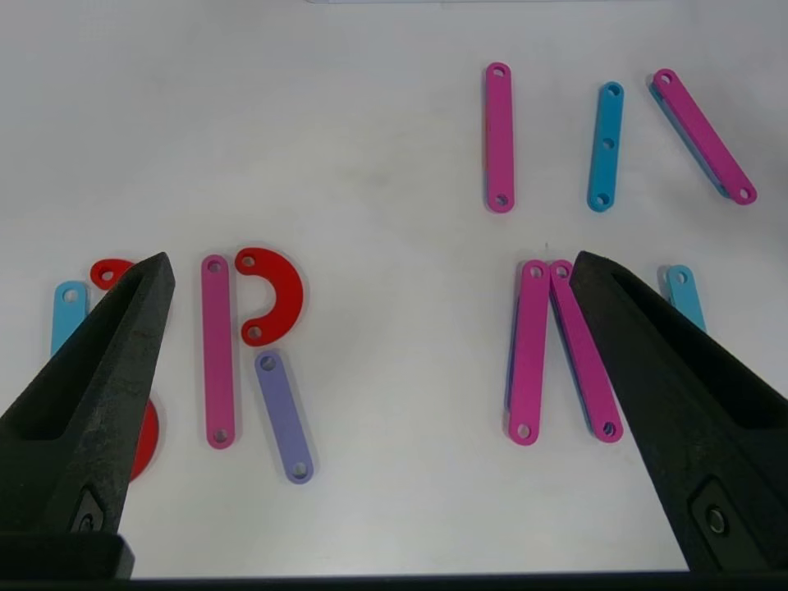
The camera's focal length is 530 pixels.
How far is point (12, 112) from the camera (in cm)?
39.2
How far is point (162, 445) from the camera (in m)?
0.336
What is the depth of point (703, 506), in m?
0.082
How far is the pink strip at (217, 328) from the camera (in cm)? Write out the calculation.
True size ≈ 12.9 cm
Endpoints: (215, 255), (221, 448)
Size in the image = √((221 − 215)² + (448 − 255)²) = 193 px
Depth = focal length × true size ÷ size in the image = 530 × 12.9 ÷ 193 = 35.4 cm
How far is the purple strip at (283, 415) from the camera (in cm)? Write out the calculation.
True size ≈ 8.9 cm
Endpoints: (266, 351), (303, 483)
Size in the image = √((303 − 266)² + (483 − 351)²) = 137 px
Depth = focal length × true size ÷ size in the image = 530 × 8.9 ÷ 137 = 34.4 cm
